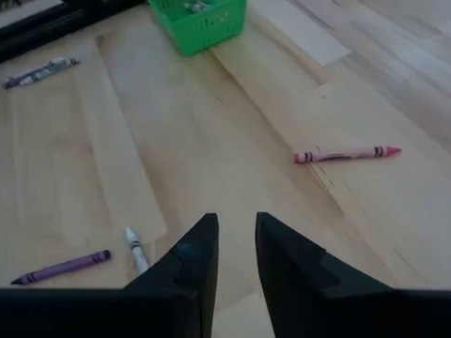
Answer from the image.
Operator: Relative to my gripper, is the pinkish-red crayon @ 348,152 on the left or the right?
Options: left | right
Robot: right
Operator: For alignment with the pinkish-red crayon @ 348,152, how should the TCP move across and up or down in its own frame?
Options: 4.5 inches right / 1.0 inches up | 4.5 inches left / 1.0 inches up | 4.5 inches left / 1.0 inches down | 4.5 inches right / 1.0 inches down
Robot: 4.5 inches right / 1.0 inches down
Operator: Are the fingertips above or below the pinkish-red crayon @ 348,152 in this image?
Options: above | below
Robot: below
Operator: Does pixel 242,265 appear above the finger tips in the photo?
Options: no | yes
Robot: no
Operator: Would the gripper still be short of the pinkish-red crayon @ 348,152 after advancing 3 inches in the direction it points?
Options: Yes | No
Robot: Yes
